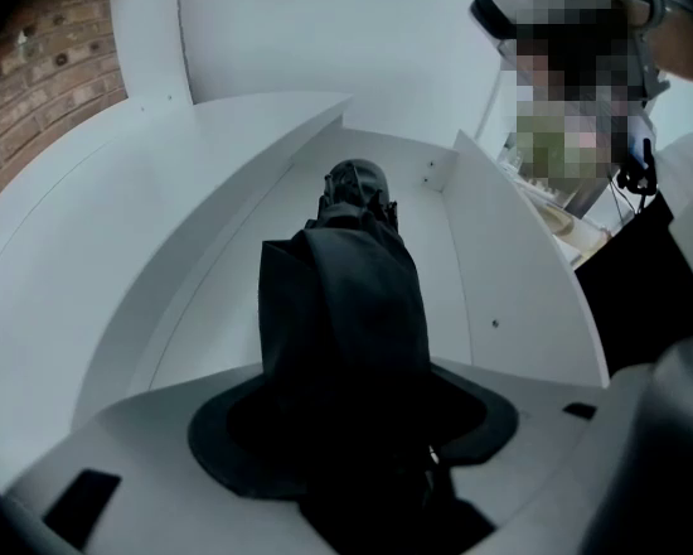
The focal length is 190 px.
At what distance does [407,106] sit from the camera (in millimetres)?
417

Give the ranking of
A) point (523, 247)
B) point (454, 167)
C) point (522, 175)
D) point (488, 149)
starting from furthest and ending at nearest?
point (522, 175) → point (488, 149) → point (454, 167) → point (523, 247)

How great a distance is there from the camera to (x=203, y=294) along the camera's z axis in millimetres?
170

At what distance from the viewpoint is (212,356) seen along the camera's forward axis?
0.472 feet

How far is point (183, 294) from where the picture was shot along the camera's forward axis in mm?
154

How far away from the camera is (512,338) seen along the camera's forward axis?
0.357 ft

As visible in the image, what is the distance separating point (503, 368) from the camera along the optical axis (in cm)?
10.9

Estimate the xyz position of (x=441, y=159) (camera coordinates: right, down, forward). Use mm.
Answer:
(153, -189, 252)

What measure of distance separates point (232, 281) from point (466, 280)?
0.250 m

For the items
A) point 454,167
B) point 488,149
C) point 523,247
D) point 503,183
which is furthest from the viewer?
point 488,149

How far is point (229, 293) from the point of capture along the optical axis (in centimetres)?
17.5

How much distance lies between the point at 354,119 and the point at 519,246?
0.613 meters

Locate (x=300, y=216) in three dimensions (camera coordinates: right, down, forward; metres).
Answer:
(-0.060, -0.078, 0.233)

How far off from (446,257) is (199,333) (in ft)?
0.904

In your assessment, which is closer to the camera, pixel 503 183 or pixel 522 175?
pixel 503 183

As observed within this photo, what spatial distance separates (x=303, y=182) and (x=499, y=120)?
2.065 feet

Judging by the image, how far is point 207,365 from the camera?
0.140m

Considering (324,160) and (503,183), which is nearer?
(503,183)

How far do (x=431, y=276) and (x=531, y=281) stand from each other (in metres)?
0.103

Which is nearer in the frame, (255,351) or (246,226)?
(255,351)

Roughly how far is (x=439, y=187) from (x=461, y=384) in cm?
32.0

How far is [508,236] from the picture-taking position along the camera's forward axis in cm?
12.8

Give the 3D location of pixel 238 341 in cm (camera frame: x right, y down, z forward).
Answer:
(-9.5, 5.7, 15.4)
